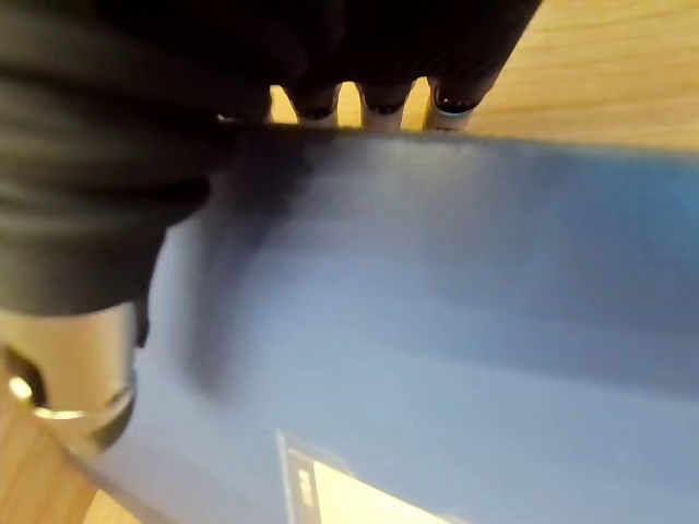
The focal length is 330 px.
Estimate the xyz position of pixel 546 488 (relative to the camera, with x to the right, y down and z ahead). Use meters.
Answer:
(0.062, 0.064, 0.098)

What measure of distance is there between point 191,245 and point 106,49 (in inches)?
1.81

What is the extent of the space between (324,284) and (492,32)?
0.072 metres

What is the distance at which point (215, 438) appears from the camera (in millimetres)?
144

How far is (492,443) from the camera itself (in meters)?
0.099

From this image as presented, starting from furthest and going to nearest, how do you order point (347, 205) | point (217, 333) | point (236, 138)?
1. point (217, 333)
2. point (347, 205)
3. point (236, 138)

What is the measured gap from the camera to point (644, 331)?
0.075 m

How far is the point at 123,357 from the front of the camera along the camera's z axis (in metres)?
0.101

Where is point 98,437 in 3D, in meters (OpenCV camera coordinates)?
(-0.083, 0.056, 0.115)

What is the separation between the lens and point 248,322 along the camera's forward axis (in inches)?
4.56

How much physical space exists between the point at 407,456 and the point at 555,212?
0.087 metres

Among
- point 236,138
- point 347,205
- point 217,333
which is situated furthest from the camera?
point 217,333

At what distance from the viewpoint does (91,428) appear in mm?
107

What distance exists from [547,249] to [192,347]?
124 mm

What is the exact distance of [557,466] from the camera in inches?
3.63

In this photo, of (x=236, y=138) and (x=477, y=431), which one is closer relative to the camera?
(x=236, y=138)

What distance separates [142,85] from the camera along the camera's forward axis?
2.39 inches

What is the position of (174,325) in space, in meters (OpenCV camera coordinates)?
(-0.063, 0.020, 0.128)

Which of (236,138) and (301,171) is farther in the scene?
(301,171)

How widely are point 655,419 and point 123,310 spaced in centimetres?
14.0

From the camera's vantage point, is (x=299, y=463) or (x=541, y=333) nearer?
(x=541, y=333)

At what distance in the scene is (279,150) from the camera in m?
0.090

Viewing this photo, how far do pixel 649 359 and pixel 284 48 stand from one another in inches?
4.17
